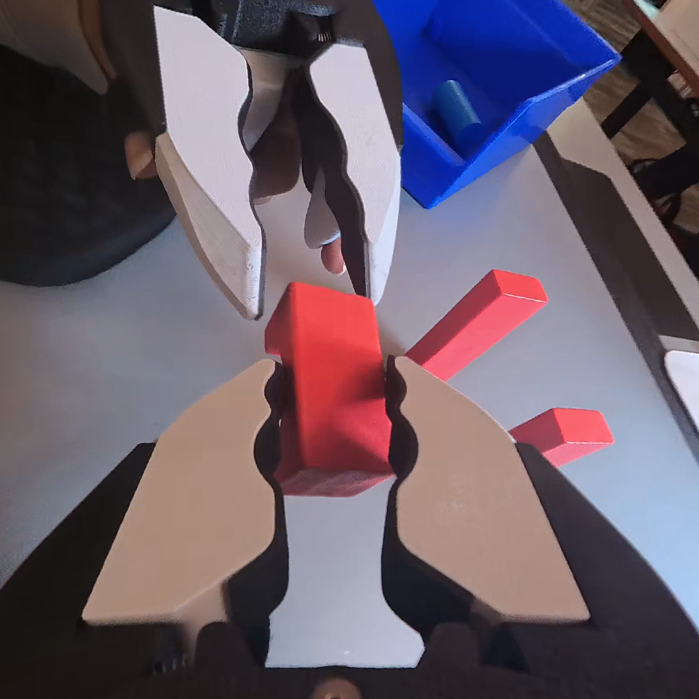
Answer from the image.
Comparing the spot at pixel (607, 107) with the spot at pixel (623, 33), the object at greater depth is the spot at pixel (623, 33).
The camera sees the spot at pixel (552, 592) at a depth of 2.5 in.
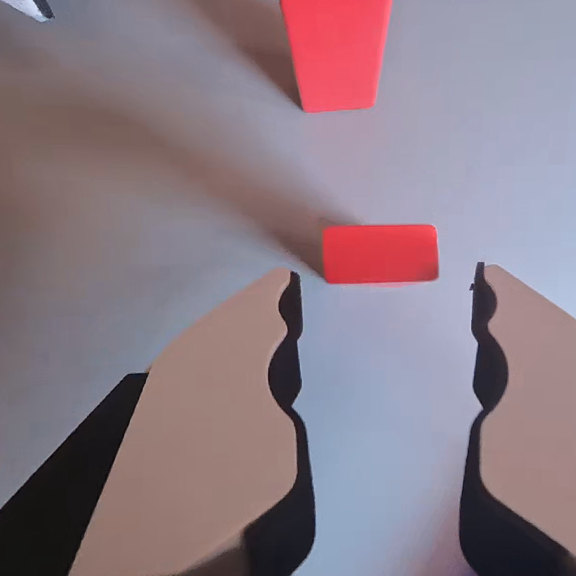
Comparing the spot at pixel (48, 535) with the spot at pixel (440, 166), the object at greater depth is the spot at pixel (440, 166).
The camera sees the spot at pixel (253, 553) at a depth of 2.7 in.
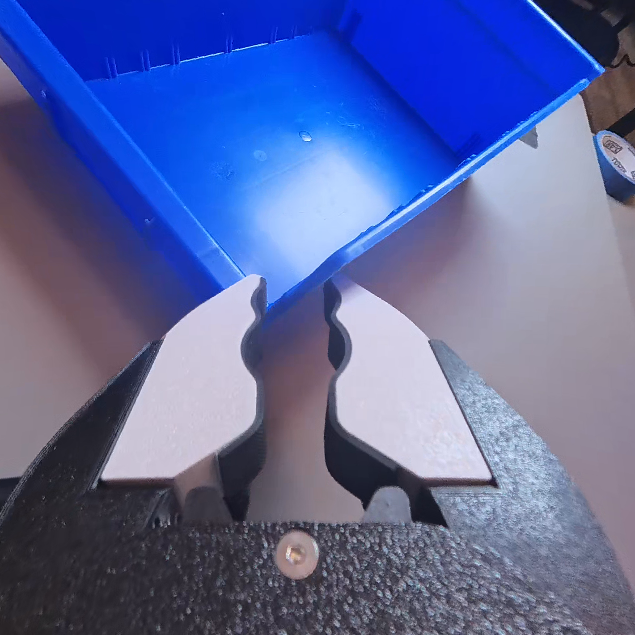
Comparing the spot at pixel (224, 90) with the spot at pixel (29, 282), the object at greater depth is the spot at pixel (224, 90).
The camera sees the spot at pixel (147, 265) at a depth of 7.2 in.
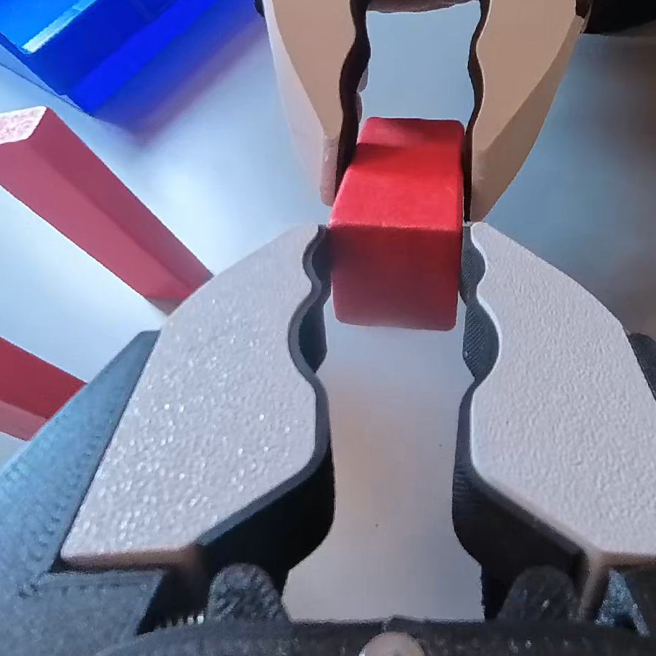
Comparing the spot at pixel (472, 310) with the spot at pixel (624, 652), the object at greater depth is the spot at pixel (472, 310).
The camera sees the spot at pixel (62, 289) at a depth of 11.1 in.
